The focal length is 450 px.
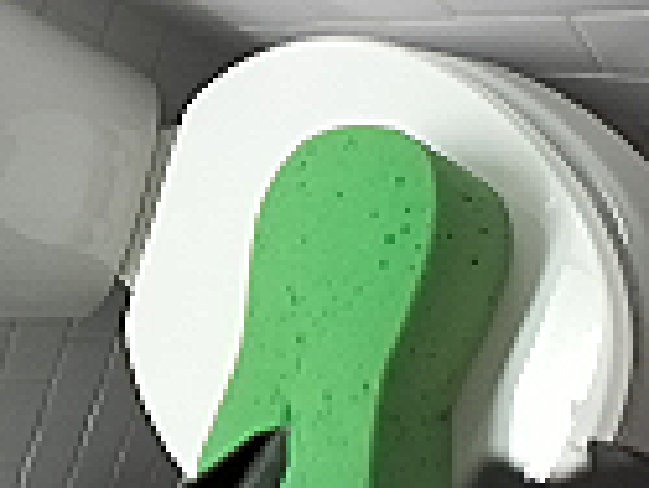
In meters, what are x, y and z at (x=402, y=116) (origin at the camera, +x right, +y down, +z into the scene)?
(0.046, -0.074, 0.263)

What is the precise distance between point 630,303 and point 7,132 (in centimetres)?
49.7

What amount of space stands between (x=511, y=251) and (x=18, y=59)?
44.8 centimetres

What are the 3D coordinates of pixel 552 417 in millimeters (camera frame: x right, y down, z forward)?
(94, 71, 179)

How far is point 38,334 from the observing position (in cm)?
74.3

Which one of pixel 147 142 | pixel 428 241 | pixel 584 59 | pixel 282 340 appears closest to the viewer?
pixel 428 241

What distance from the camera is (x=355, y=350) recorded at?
0.591 ft

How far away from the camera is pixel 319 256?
0.203m

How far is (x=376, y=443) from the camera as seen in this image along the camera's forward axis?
17.0 centimetres

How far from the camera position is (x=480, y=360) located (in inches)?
8.02

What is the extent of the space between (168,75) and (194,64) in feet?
0.141

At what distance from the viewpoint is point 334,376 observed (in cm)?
18.6

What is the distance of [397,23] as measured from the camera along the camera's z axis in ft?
1.214

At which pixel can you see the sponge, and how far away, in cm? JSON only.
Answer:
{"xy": [371, 298], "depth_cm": 17.9}

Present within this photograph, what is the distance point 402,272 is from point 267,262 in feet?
0.276

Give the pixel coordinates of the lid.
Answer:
(225, 168)

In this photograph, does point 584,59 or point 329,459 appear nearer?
point 329,459

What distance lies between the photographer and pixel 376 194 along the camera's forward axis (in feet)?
0.610

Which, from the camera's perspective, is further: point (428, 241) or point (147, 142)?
point (147, 142)
